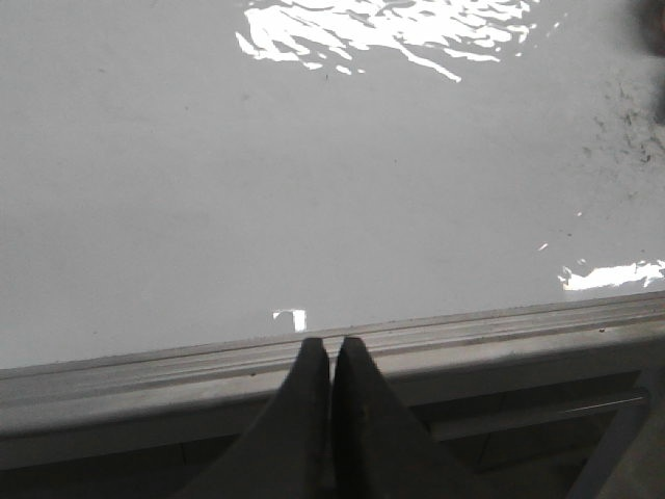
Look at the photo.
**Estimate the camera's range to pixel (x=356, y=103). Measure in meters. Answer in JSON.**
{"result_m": 0.178}

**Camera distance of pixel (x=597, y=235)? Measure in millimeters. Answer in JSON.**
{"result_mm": 193}

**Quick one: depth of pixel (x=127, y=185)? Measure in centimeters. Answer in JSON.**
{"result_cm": 15.8}

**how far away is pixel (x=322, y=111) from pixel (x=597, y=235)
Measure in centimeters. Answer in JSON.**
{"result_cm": 11.3}

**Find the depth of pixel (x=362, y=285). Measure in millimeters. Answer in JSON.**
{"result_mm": 171}

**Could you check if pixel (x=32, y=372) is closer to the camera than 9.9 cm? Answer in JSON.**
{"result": false}

